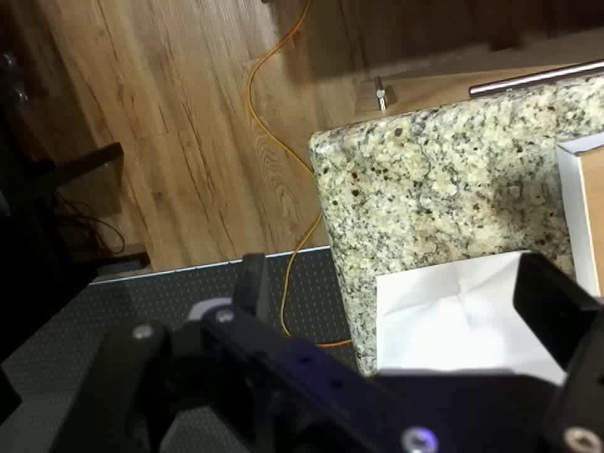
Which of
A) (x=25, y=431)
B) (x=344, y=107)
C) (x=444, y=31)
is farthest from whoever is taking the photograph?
(x=25, y=431)

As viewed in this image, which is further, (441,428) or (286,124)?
(286,124)

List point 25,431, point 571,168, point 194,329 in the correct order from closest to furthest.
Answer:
point 194,329, point 571,168, point 25,431

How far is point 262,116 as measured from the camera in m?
1.23

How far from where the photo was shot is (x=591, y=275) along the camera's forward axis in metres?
0.40

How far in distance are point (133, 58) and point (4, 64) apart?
1.133 feet

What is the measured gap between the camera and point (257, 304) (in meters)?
0.13

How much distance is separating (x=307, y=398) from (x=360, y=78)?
1156 millimetres

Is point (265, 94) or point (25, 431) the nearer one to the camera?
point (265, 94)

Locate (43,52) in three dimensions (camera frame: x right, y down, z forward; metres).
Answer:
(-0.688, -0.463, 1.239)

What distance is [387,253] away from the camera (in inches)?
17.13

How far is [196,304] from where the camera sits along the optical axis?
1.46 meters

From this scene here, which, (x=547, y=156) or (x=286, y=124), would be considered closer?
(x=547, y=156)

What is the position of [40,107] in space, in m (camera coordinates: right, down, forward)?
(-0.727, -0.330, 1.296)

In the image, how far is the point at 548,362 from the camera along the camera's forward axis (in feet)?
0.99

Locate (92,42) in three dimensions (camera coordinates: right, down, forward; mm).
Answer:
(-549, -483, 1218)

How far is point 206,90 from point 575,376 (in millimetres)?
1245

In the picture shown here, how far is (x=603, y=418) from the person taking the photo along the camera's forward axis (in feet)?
0.24

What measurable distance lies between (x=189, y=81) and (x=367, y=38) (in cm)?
47.6

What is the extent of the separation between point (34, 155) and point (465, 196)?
133.3 cm

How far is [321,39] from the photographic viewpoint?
113.9 cm

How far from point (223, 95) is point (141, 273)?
0.63 m

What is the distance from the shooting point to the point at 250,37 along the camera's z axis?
45.84 inches
